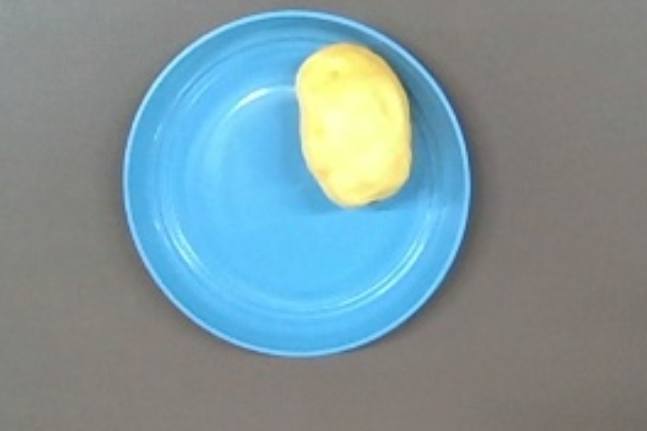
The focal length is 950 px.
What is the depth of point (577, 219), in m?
0.566
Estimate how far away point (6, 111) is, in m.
0.565
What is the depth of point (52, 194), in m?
0.575
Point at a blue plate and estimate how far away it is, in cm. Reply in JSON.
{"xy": [283, 270], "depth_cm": 57.3}
